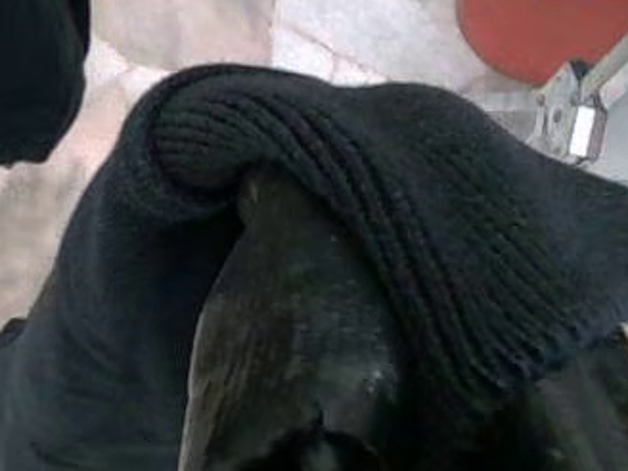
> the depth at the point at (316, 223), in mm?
66mm.
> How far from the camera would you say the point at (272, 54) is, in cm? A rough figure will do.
89cm.
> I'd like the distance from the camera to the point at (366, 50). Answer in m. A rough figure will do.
0.92m.
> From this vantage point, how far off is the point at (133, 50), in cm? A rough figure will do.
85cm.
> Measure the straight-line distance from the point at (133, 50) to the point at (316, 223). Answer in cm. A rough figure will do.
84cm.
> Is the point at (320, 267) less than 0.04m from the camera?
No.
